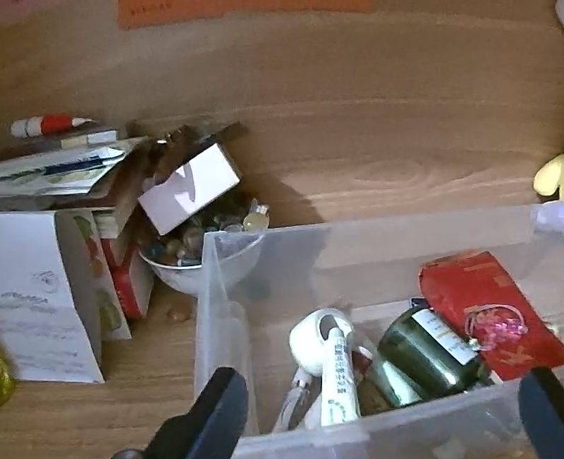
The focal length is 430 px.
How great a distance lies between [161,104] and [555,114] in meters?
0.380

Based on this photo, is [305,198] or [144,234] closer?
[144,234]

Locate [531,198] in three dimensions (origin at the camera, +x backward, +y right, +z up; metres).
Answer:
(-0.419, 0.271, 0.038)

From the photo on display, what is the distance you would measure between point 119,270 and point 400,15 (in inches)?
11.75

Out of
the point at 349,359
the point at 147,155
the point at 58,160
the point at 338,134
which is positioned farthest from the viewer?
the point at 338,134

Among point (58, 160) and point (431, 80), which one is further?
point (431, 80)

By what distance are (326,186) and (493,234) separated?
0.522 ft

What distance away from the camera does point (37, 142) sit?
0.301 m

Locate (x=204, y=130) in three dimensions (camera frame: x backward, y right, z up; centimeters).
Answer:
(-36.5, -6.9, 8.4)

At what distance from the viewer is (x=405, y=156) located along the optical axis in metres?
0.390

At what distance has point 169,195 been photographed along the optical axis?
1.020 feet

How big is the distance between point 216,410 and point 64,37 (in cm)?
34.6

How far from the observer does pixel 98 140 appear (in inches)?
12.03

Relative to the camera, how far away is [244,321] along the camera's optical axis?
311mm

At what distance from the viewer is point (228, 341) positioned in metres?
0.266

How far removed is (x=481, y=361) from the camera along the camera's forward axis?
214 millimetres

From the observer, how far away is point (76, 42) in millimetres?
316
